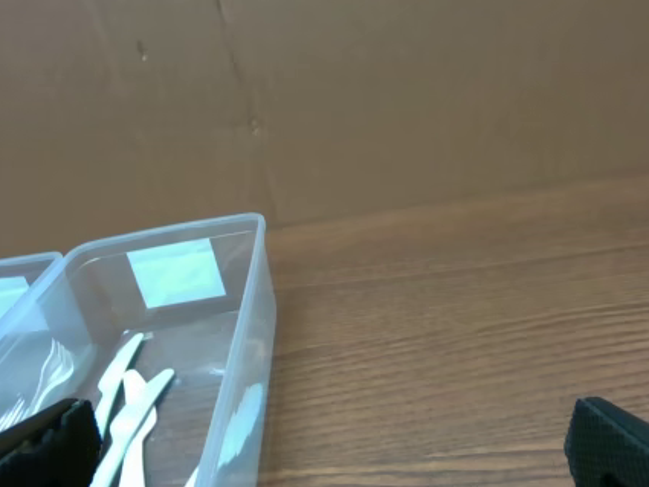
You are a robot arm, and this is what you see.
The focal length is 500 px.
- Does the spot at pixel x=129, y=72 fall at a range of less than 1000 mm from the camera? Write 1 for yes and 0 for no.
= 1
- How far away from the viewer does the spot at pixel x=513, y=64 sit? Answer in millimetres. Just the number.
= 550
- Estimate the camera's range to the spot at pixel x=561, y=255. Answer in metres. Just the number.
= 0.476
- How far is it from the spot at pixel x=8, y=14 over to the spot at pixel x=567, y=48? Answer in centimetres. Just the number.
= 61.9
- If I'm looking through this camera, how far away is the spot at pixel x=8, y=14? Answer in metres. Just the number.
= 0.542
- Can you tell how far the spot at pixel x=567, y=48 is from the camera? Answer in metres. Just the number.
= 0.539
